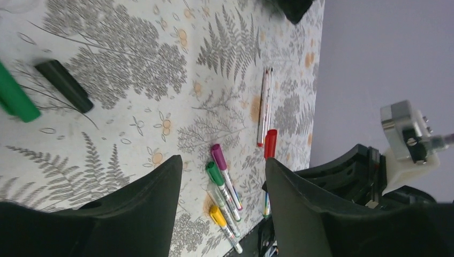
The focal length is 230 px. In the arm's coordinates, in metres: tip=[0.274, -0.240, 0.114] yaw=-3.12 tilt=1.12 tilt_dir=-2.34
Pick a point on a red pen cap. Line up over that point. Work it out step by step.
Red pen cap: pixel (271, 135)
Where the gripper would land: (128, 139)
Gap right in the image ≈ 0.117 m
Gap up in the image ≈ -0.006 m
Image right, in the arm's axes = (cos(yaw), sin(yaw)) = (cos(-3.12), sin(-3.12)) = (-1.000, -0.022)
Image up, in the arm's axes = (-sin(yaw), cos(yaw)) = (0.022, -1.000)
Move = gap right · image right + gap up · image up = 0.117 · (-1.000, -0.022) + (-0.006) · (0.022, -1.000) = (-0.117, 0.003) m
Target = tip + move = (0.274, -0.240) + (-0.117, 0.003) = (0.157, -0.237) m
Length of the move = √((-0.117)² + 0.003²) = 0.117 m
Lined up already (within 0.02 m)? 0.117 ≥ 0.02, so no
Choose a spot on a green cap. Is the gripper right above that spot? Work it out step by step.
Green cap: pixel (214, 175)
Where the gripper would land: (128, 139)
Gap right in the image ≈ 0.116 m
Gap up in the image ≈ -0.070 m
Image right, in the arm's axes = (cos(yaw), sin(yaw)) = (cos(-3.12), sin(-3.12)) = (-1.000, -0.022)
Image up, in the arm's axes = (-sin(yaw), cos(yaw)) = (0.022, -1.000)
Move = gap right · image right + gap up · image up = 0.116 · (-1.000, -0.022) + (-0.070) · (0.022, -1.000) = (-0.118, 0.067) m
Target = tip + move = (0.274, -0.240) + (-0.118, 0.067) = (0.156, -0.173) m
Length of the move = √((-0.118)² + 0.067²) = 0.136 m
Lined up (within 0.02 m)? 0.136 ≥ 0.02, so no
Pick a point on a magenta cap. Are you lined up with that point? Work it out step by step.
Magenta cap: pixel (216, 152)
Where the gripper would land: (128, 139)
Gap right in the image ≈ 0.119 m
Gap up in the image ≈ -0.039 m
Image right, in the arm's axes = (cos(yaw), sin(yaw)) = (cos(-3.12), sin(-3.12)) = (-1.000, -0.022)
Image up, in the arm's axes = (-sin(yaw), cos(yaw)) = (0.022, -1.000)
Move = gap right · image right + gap up · image up = 0.119 · (-1.000, -0.022) + (-0.039) · (0.022, -1.000) = (-0.120, 0.036) m
Target = tip + move = (0.274, -0.240) + (-0.120, 0.036) = (0.154, -0.204) m
Length of the move = √((-0.120)² + 0.036²) = 0.125 m
Lined up (within 0.02 m)? 0.125 ≥ 0.02, so no
